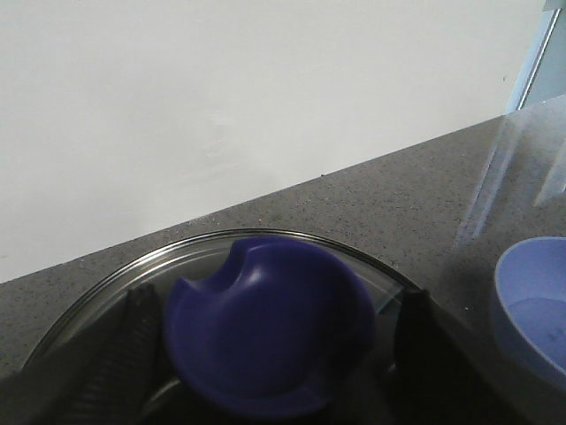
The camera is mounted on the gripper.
Q1. How far do I need to slide sideways to line up with the lid at (194,253)?
A1. Left 41 millimetres

Q2. Distance from the jaw tips to the lid at (194,253) along the approach axis?
A2. 86 millimetres

